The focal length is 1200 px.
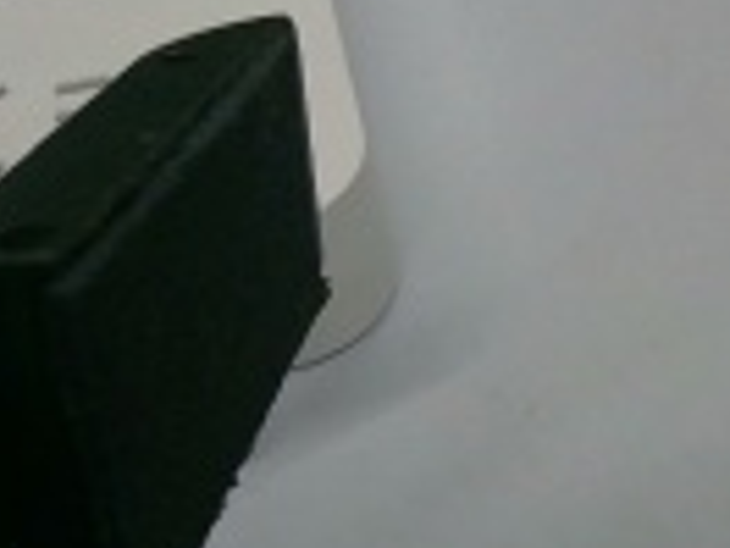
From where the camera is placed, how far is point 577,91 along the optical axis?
22.7cm

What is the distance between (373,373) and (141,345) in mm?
112

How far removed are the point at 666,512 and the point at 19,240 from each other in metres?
0.115

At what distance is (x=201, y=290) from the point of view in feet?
0.296

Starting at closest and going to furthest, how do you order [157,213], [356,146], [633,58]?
[157,213] → [356,146] → [633,58]

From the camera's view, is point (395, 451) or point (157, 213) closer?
point (157, 213)

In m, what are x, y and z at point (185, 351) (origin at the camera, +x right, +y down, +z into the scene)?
(-0.012, 0.005, 0.089)

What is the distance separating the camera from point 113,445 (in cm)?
8.1

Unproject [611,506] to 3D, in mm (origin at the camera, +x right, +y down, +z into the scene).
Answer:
(35, 33, 172)

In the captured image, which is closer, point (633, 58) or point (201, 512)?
point (201, 512)

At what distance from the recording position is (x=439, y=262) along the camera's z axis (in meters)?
0.206

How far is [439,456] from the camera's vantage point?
182 mm

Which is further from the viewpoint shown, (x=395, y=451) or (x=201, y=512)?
(x=395, y=451)

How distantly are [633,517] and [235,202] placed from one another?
9.8 centimetres

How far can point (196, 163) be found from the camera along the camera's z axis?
8.9 centimetres

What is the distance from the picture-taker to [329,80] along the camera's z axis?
0.617 feet

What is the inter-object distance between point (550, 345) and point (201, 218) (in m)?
0.111

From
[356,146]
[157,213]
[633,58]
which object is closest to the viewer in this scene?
[157,213]

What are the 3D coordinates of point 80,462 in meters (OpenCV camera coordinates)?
(-0.016, 0.011, 0.080)

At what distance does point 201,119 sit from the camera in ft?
0.302

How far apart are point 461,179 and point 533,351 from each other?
40 millimetres

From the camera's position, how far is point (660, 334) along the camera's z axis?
0.190 metres

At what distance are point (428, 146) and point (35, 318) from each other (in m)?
0.152
